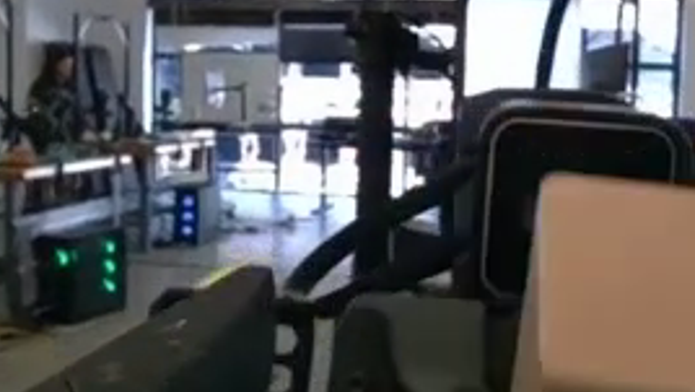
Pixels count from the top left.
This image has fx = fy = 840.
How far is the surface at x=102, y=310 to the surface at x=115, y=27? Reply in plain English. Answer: That's roughly 1.67 m.
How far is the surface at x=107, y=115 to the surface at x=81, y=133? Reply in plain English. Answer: That's roughly 0.18 m.
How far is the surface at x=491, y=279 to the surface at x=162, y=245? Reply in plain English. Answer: That's roughly 4.90 m.
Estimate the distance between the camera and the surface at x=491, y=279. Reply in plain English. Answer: It's roughly 0.21 m from the lens.
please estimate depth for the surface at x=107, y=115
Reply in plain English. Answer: Roughly 4.87 m.
